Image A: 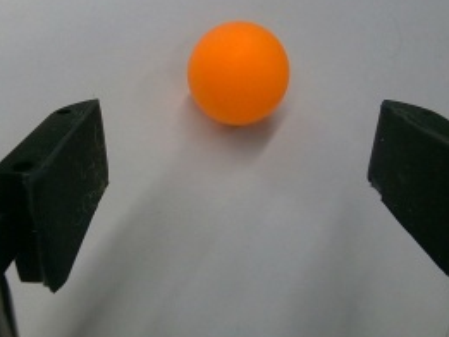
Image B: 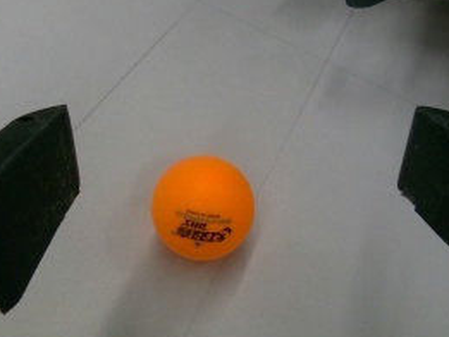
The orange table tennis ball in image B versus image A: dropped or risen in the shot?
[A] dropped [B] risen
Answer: [A] dropped
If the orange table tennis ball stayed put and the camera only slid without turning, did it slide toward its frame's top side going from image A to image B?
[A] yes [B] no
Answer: [A] yes
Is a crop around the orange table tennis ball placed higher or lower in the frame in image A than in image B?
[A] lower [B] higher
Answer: [B] higher
